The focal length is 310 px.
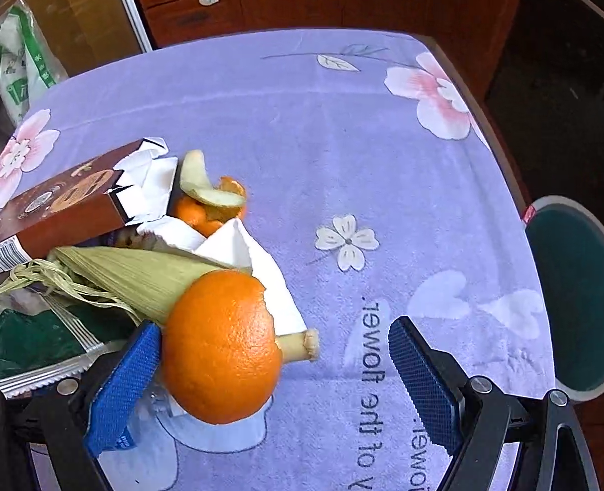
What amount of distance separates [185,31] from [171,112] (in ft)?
3.80

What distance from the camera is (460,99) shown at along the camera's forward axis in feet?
0.88

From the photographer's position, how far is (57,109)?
29.1 cm

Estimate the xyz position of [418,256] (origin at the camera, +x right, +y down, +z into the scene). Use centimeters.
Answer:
(7.8, 0.8, 19.5)

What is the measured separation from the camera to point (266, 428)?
0.495 feet

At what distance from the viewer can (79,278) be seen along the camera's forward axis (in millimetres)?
128

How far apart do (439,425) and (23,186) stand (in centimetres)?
40.0

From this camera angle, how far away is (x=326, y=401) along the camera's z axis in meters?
0.16

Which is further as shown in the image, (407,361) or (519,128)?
(519,128)

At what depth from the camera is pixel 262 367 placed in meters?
0.10

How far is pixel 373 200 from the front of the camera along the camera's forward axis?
0.21 metres

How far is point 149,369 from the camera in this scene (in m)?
0.10

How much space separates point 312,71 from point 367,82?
0.191 ft

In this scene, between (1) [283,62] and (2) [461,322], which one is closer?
(2) [461,322]

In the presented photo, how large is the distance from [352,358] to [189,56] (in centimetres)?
37.0

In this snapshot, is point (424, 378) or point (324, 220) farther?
point (324, 220)

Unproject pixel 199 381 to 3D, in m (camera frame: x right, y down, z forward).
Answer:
(-0.035, 0.048, 0.096)
